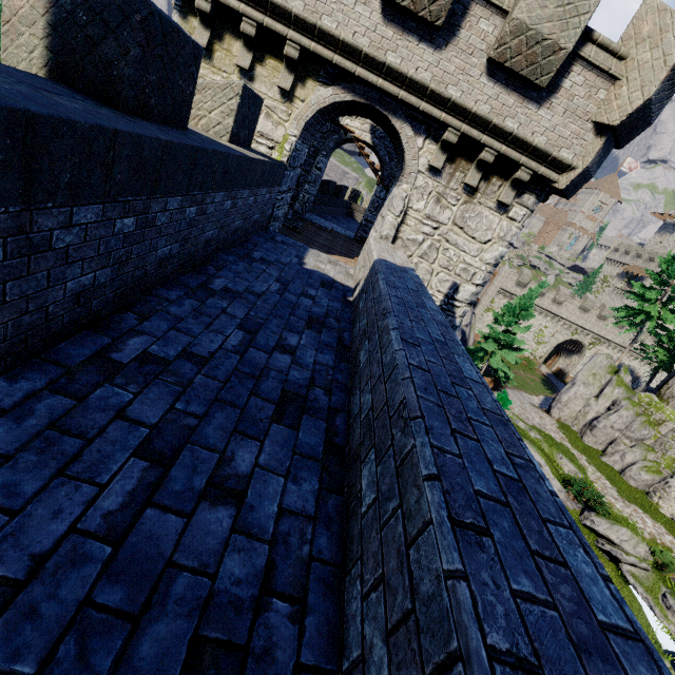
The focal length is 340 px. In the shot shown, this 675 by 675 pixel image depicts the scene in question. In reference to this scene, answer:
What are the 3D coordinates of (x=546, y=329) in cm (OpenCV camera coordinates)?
(3061, -116, 4934)

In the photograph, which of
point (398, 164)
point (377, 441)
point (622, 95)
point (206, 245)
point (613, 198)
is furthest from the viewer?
point (613, 198)

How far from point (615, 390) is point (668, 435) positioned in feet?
15.1

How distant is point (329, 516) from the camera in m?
2.47

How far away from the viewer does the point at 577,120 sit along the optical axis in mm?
7492

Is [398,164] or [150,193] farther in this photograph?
[398,164]

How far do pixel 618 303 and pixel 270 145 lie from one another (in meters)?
77.9

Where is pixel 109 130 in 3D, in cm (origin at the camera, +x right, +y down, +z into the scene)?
(-163, -148, 240)

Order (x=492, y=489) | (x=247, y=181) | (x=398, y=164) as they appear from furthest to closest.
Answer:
(x=398, y=164) → (x=247, y=181) → (x=492, y=489)

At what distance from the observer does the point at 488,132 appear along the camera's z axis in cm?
775

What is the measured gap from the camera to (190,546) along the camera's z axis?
1927 millimetres

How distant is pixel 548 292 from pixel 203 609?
54.3m

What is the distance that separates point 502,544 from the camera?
1.49 metres

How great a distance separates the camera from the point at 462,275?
955cm

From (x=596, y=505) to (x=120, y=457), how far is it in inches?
970

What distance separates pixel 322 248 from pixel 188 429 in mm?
10382

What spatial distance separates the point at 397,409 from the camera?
237 cm

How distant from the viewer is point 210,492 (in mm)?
2260

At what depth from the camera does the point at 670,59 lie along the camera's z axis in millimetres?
6594

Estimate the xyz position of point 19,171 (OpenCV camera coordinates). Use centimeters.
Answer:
(-179, -93, 190)

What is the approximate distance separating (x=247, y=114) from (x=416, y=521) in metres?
7.29

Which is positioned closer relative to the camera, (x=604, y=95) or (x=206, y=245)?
(x=206, y=245)

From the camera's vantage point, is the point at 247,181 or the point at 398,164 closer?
the point at 247,181
